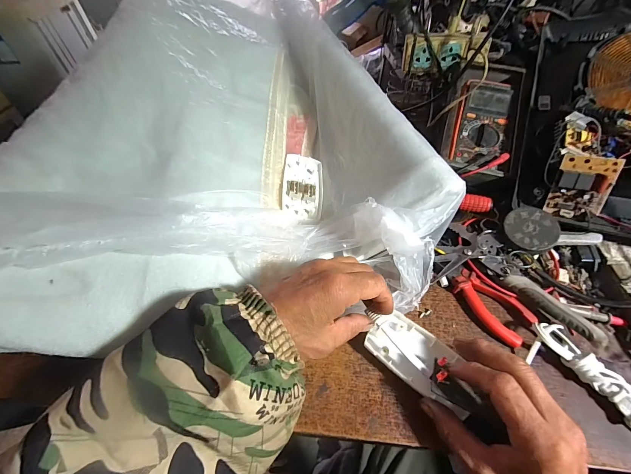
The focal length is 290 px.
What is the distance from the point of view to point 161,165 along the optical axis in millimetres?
319

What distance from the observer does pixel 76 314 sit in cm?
24.6

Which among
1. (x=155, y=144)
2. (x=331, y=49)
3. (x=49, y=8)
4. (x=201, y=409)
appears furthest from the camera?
(x=49, y=8)

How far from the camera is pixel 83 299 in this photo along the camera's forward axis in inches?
9.88

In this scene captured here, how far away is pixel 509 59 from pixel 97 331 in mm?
726

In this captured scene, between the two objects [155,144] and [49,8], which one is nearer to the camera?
[155,144]

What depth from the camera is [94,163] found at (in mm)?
311

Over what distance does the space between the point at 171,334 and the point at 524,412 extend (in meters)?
0.26

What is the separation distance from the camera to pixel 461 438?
0.23 meters

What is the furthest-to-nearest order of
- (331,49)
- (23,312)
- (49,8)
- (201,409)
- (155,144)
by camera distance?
1. (49,8)
2. (331,49)
3. (155,144)
4. (23,312)
5. (201,409)

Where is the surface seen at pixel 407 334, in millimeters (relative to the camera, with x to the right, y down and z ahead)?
(97, 103, 310)

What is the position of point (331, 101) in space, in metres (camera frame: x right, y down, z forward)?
(0.023, -0.191, 0.415)

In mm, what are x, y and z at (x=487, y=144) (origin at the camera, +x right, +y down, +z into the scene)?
(263, -142, 449)

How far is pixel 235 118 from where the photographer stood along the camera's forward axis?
38.4 cm

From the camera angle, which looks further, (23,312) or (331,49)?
(331,49)

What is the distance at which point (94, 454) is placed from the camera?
205mm

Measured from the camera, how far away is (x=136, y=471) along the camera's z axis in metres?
0.21

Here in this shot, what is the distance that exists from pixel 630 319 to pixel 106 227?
1.796 ft

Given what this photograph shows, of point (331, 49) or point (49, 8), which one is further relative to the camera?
point (49, 8)

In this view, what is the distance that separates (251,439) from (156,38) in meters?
0.50

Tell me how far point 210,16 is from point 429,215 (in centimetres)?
47.4

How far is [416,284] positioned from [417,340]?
5.9 centimetres

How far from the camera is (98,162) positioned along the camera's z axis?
31.2 centimetres
